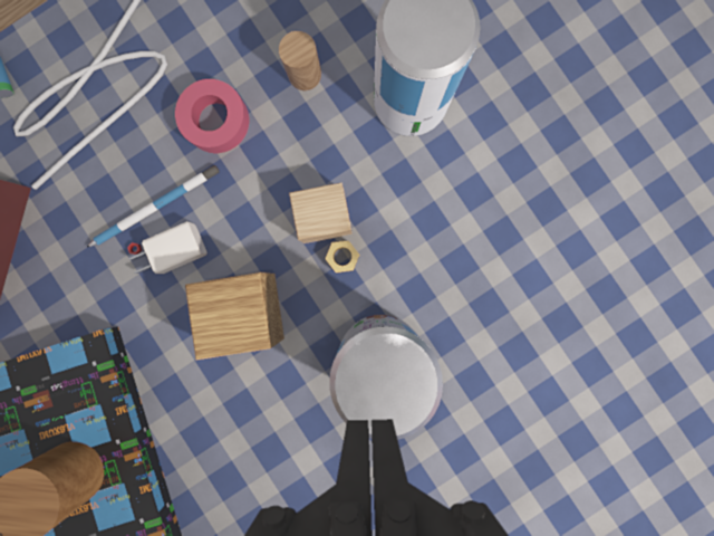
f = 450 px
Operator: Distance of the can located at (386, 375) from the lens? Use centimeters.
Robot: It's roughly 29.0 centimeters from the lens.
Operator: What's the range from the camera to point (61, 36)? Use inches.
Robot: Close to 16.3 inches.
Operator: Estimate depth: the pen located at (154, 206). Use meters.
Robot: 0.400 meters, roughly.
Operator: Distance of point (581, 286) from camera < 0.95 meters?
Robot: yes
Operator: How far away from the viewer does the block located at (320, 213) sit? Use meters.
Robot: Depth: 0.367 meters.
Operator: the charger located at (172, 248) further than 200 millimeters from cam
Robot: yes
